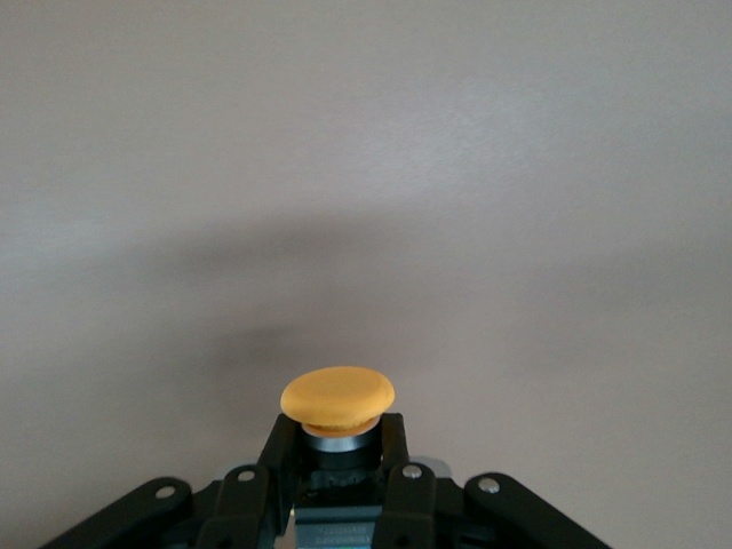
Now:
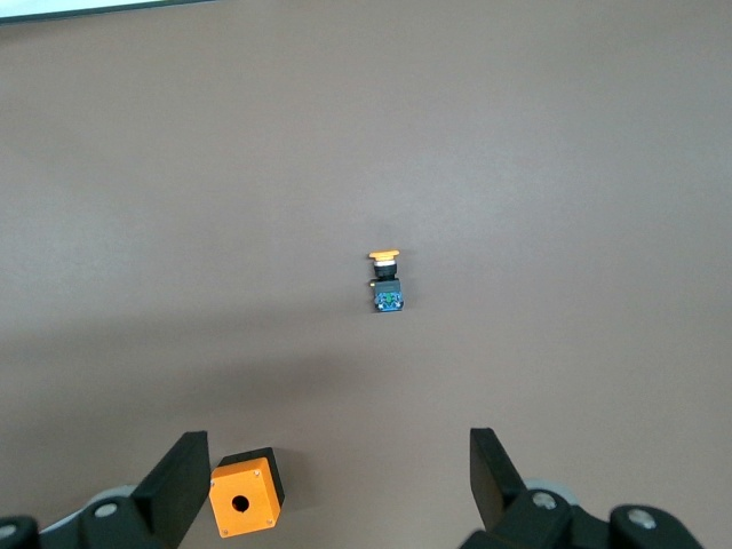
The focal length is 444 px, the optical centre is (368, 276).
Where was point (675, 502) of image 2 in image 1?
out of view
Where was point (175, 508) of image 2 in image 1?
on the gripper
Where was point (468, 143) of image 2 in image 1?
[560, 69]
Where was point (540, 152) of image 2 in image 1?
[704, 76]
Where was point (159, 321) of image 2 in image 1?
[18, 447]
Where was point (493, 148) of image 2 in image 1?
[610, 75]
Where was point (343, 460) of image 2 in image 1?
out of view
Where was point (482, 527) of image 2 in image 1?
on the gripper
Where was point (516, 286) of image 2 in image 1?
[652, 333]
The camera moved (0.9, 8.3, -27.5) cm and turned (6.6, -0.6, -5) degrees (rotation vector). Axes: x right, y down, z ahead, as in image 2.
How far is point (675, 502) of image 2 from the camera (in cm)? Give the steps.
In image 1: out of view, so can't triangulate
Estimated depth ≈ 60.1 cm
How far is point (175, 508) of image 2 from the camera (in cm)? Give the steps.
In image 1: it moves with the camera, so can't triangulate
Estimated depth ≈ 12.3 cm
